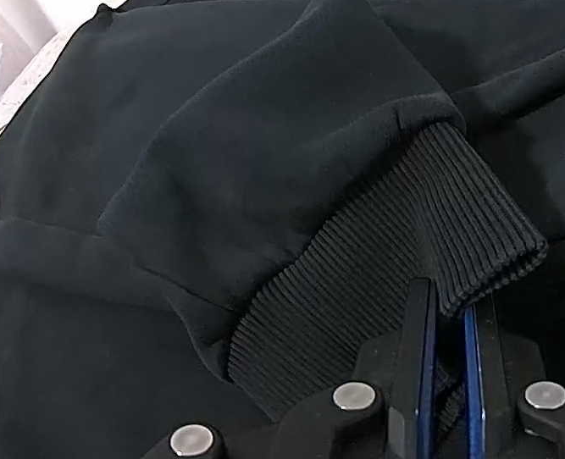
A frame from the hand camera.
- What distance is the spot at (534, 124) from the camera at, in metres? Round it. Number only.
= 0.16
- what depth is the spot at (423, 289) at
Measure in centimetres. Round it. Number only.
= 11
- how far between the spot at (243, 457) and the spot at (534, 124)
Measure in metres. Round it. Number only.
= 0.14
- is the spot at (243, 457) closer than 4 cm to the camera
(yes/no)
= no
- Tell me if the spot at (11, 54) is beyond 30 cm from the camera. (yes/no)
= yes
